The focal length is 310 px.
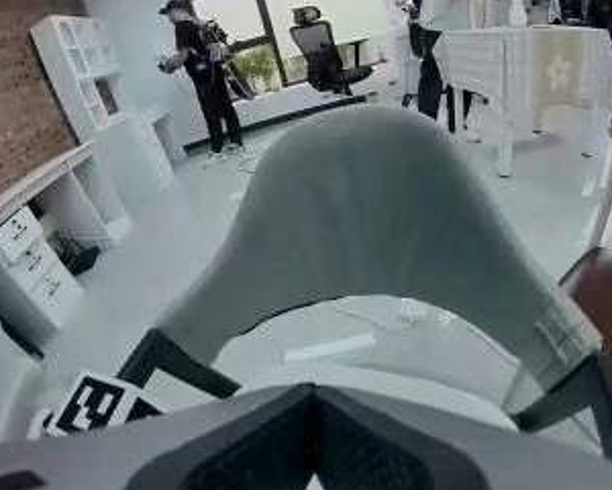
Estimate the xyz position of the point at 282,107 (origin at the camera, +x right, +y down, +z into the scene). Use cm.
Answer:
(-29.2, -165.5, 352.1)

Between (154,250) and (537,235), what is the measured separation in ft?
6.859

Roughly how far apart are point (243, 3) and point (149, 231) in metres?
2.911

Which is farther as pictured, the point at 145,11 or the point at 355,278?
the point at 145,11

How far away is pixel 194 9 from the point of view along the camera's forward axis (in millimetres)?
2999

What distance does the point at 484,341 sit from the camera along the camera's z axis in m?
0.855

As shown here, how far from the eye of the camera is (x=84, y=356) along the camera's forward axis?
125.7 cm

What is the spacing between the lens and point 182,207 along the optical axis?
227.0 cm

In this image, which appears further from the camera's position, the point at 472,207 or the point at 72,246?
the point at 72,246

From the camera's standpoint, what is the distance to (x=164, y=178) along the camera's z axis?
9.292 feet

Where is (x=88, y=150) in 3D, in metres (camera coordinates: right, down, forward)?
(-1.545, -0.666, 1.898)

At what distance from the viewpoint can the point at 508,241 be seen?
28.3 cm

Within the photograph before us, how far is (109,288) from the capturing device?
1.652 meters

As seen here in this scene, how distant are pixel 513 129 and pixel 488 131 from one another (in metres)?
0.807

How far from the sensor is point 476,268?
31.7 cm

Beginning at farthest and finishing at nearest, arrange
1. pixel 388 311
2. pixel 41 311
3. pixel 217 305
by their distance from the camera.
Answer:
pixel 41 311, pixel 388 311, pixel 217 305

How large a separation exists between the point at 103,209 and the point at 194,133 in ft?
5.680

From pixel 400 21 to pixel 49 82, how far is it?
3.544 m

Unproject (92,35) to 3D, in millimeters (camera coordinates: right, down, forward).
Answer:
(-2188, -2110, 2430)

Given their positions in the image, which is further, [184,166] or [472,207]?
[184,166]

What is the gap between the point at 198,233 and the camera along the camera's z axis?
186.7 centimetres

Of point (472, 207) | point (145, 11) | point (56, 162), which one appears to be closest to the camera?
point (472, 207)

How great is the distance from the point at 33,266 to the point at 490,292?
2005mm
